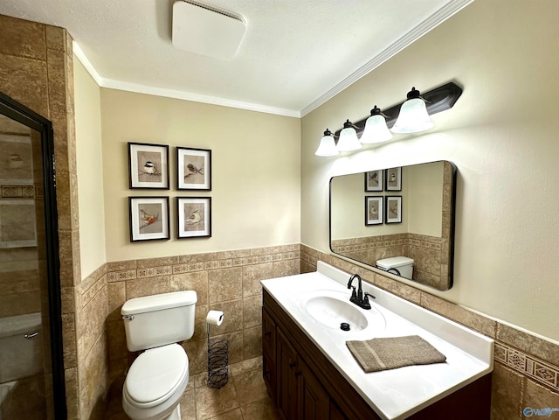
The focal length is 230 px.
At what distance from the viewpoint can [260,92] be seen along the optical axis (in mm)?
1857

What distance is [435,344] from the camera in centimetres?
103

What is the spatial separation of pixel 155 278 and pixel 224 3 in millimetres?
1818

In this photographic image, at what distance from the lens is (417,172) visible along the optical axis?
3.92ft

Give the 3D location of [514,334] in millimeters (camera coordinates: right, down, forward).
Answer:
(873, 463, 849)

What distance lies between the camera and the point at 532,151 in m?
0.80

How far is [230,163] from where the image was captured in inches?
79.4

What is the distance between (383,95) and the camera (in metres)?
1.36

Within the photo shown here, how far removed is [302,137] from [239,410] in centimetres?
231

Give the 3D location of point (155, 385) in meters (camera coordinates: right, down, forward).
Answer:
(-0.73, 1.03, 1.33)

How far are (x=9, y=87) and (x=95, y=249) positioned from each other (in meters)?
0.96

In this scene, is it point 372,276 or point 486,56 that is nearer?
point 486,56

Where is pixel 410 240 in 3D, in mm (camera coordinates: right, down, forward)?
(719, 166, 1255)

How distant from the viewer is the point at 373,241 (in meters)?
1.49

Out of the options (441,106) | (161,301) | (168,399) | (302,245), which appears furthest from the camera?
(302,245)

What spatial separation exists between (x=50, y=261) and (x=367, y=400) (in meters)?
1.59

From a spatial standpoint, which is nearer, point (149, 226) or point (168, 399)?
point (168, 399)

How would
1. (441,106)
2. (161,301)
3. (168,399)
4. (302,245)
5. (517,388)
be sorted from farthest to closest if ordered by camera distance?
(302,245) > (161,301) > (168,399) > (441,106) > (517,388)

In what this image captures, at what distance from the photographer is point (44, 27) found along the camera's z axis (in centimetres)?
116

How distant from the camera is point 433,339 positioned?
1057 mm

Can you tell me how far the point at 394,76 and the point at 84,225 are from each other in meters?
2.01

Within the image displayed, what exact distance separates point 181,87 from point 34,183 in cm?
112

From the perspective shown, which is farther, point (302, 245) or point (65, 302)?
point (302, 245)
